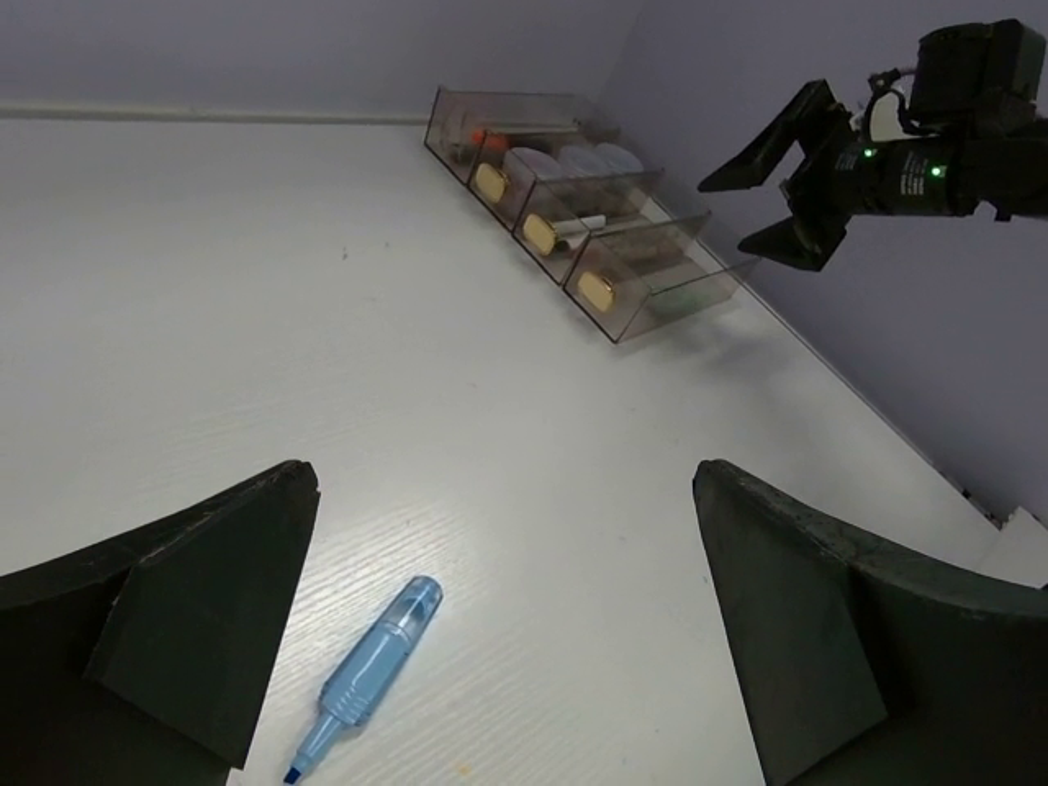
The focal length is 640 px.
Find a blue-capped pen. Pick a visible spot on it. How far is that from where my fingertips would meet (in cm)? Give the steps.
Where the fingertips would meet: at (503, 472), depth ≈ 14.9 cm
Blue-capped pen: at (351, 695), depth ≈ 29.8 cm
Forward = object depth − fingertip depth = 29.8 − 14.9 = 14.9 cm
Right of the fingertips ≈ -7.7 cm
Down from the fingertips ≈ 12.1 cm
Total distance = √(forward² + right² + down²) = √(14.9² + (-7.7)² + 12.1²) = 20.7 cm
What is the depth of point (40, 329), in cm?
36.9
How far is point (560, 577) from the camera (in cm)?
39.8
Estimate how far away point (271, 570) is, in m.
0.126
